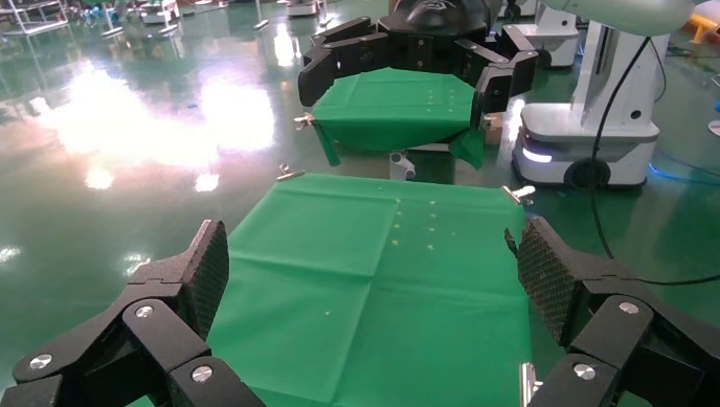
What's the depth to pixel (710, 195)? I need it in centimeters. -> 210.0 centimeters
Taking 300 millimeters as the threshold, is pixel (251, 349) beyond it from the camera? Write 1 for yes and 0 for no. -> 1
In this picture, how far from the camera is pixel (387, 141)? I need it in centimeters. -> 152.4 centimeters
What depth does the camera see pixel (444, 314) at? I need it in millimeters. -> 747 millimeters
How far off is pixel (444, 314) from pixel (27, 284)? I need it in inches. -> 65.2 inches
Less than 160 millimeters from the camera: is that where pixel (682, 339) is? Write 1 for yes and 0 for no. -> 1
